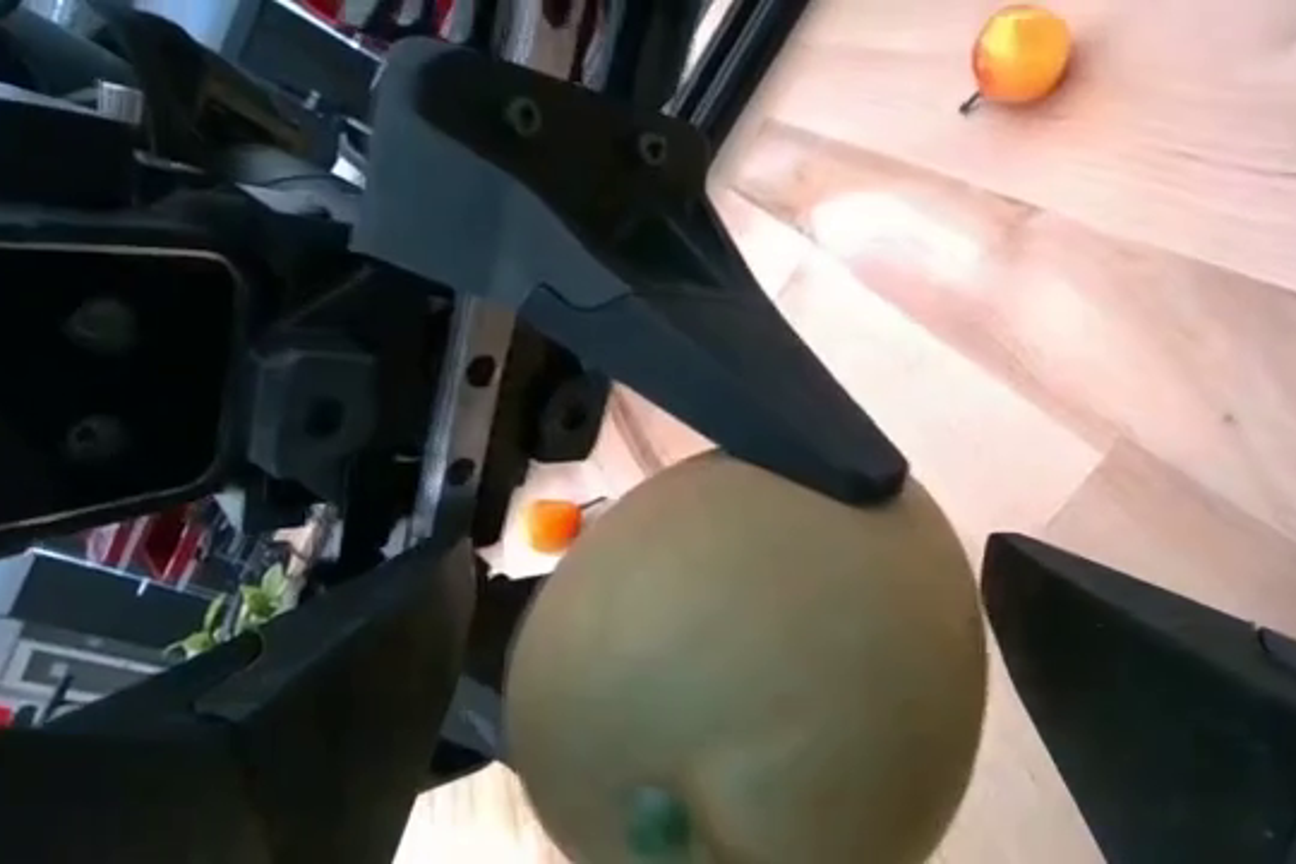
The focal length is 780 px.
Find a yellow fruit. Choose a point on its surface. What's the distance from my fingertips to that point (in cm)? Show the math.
Where the fingertips would meet: pixel (736, 576), depth ≈ 11.0 cm
Yellow fruit: pixel (745, 706), depth ≈ 7.0 cm
Ahead = object depth - fingertip depth = 7.0 - 11.0 = -4.0 cm
Right of the fingertips ≈ -0.3 cm
Down from the fingertips ≈ 0.5 cm
Total distance = √(ahead² + right² + down²) = √((-4.0)² + (-0.3)² + 0.5²) = 4.0 cm
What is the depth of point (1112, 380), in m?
0.205
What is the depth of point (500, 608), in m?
0.147
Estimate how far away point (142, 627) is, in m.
4.699
